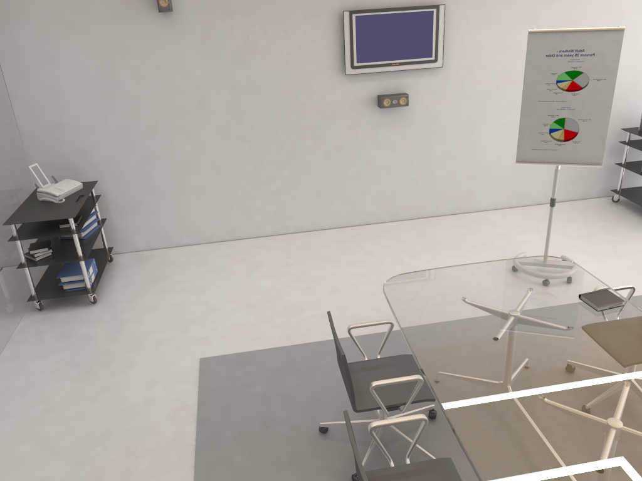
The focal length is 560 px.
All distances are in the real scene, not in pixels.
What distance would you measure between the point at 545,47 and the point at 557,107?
18.8 inches

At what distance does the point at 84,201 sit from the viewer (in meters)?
5.34

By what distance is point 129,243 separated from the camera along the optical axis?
19.3ft

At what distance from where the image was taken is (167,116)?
543cm

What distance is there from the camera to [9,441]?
3.48m

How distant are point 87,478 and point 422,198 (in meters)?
4.35

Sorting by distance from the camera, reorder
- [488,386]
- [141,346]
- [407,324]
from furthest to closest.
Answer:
1. [141,346]
2. [407,324]
3. [488,386]

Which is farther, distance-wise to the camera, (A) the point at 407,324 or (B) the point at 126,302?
(B) the point at 126,302

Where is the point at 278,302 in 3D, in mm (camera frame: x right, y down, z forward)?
(-373, 537, 4835)

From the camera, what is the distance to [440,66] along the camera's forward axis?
563cm

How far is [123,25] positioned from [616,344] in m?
4.69

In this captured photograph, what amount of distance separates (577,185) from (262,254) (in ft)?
12.4

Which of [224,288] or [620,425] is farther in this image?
[224,288]

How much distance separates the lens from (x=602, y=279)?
4.90m

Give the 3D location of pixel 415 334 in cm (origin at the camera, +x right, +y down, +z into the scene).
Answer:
(52, 51, 304)

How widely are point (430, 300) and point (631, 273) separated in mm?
2650

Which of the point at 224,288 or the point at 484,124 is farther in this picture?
the point at 484,124

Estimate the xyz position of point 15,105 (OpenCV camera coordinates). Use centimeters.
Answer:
(-284, -126, 517)

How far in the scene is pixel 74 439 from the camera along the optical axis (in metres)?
3.46

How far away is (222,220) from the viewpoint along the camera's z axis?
19.6 ft

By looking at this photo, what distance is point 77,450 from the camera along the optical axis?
337 cm

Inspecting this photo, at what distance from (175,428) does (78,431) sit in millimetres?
619

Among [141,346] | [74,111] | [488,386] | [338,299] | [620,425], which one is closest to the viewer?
[620,425]
